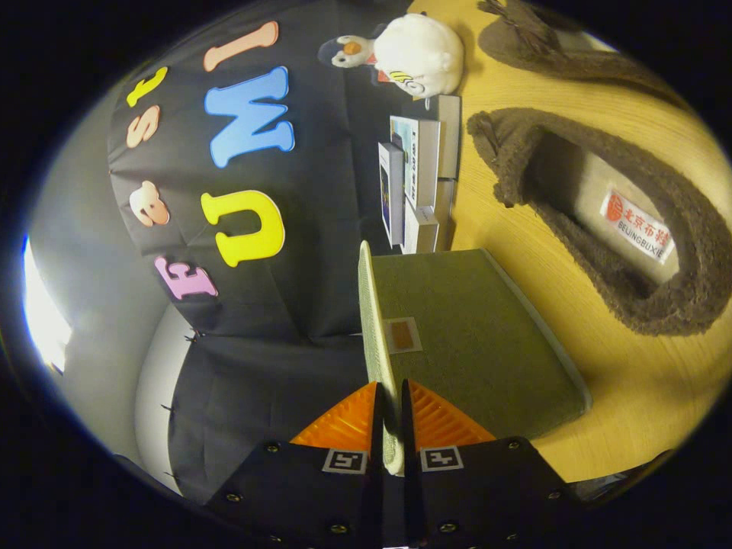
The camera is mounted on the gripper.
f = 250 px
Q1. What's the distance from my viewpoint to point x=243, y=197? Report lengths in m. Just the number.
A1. 0.763

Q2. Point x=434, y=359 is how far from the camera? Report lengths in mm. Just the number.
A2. 178

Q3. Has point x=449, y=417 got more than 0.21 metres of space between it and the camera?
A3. no

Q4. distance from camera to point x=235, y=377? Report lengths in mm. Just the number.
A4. 944

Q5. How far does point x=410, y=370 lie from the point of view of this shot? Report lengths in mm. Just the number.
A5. 172

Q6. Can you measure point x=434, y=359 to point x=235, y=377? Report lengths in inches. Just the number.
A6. 43.7

